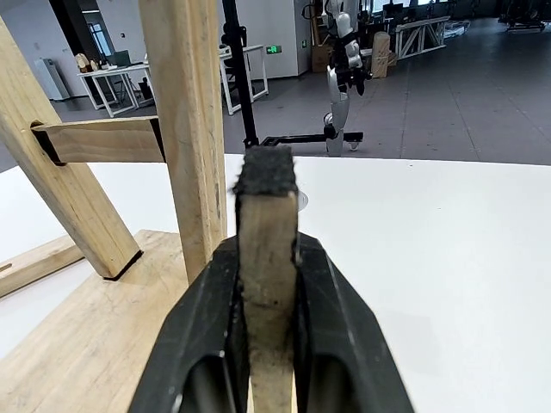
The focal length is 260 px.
How far does the camera sit from the surface at (x=106, y=353)? Use a full sentence.
Along the camera's viewing axis, the surface at (x=106, y=353) is 17.2 centimeters out.

depth from camera for the surface at (x=498, y=253)
Use a full sentence.
The surface at (x=498, y=253) appears at a camera distance of 22.1 centimeters.

I want to know how far the surface at (x=449, y=344) is from the camera. Use a full sentence.
The surface at (x=449, y=344) has a depth from the camera of 17.0 centimeters.

What's the depth to the surface at (x=508, y=382)? Use a full sentence.
The distance between the lens and the surface at (x=508, y=382) is 14.8 centimeters.

